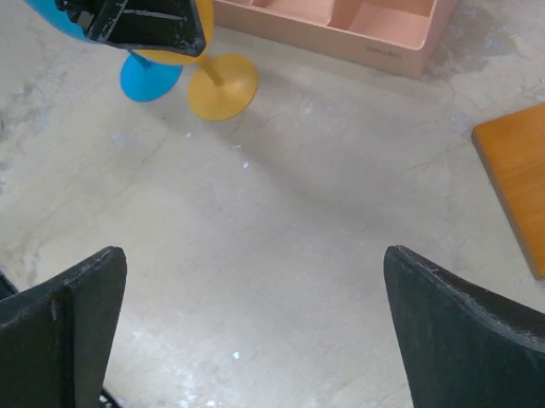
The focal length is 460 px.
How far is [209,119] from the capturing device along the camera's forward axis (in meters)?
0.446

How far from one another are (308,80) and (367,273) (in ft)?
0.611

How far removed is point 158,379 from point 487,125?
13.11 inches

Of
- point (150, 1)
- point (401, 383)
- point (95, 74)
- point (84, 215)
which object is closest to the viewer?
point (150, 1)

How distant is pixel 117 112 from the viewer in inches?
18.99

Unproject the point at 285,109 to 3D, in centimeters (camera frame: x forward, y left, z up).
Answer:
(42.7, -1.1, 8.7)

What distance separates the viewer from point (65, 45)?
538 mm

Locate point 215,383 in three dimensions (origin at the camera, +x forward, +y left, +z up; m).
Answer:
(0.367, 0.046, -0.145)

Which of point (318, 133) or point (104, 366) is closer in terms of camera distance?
point (104, 366)

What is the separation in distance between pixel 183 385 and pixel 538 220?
0.972 ft

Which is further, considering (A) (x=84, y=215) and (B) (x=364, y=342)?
(A) (x=84, y=215)

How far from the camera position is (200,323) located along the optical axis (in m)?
0.386

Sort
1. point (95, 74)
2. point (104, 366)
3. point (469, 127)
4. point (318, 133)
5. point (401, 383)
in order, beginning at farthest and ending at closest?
point (95, 74) → point (318, 133) → point (469, 127) → point (401, 383) → point (104, 366)

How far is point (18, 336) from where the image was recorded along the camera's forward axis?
3.21 inches

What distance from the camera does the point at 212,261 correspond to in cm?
40.1

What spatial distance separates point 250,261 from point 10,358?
0.314 meters

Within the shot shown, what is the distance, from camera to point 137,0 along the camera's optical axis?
0.821 ft

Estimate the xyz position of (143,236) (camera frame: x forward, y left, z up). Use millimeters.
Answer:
(428, 121, -30)

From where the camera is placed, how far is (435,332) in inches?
4.28

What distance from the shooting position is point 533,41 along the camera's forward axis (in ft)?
1.249

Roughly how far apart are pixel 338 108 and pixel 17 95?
38.5cm

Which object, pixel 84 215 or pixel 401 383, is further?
pixel 84 215

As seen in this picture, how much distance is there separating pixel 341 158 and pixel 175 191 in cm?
15.8
